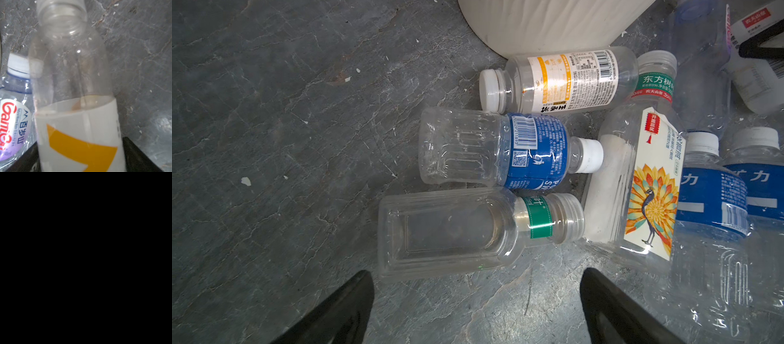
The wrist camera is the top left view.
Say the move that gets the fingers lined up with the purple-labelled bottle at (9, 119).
You point straight at the purple-labelled bottle at (9, 119) after moving 0.066m to the left and 0.024m up.
